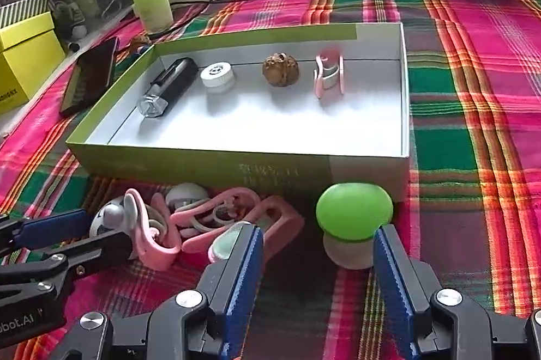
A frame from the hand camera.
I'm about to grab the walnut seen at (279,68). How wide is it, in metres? about 0.028 metres
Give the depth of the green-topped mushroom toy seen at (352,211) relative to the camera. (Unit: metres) about 0.143 metres
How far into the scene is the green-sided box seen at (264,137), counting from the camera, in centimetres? about 22.8 centimetres
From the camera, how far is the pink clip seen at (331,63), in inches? about 10.0 inches
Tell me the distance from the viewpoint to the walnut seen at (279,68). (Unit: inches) about 9.8 inches
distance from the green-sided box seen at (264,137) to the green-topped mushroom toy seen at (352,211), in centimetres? about 10.5 centimetres
